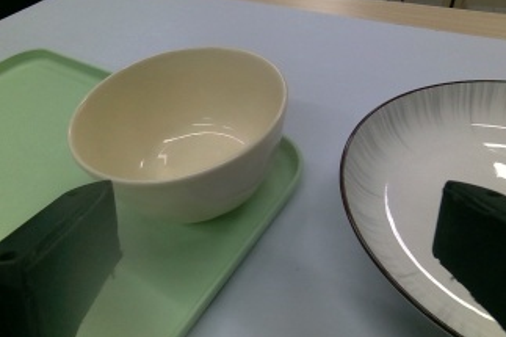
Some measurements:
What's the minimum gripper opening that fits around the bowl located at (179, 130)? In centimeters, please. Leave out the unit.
11.5
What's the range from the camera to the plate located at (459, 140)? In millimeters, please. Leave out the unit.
219
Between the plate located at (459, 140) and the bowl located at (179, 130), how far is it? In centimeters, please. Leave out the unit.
19.0
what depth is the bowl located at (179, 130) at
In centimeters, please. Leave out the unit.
25.1
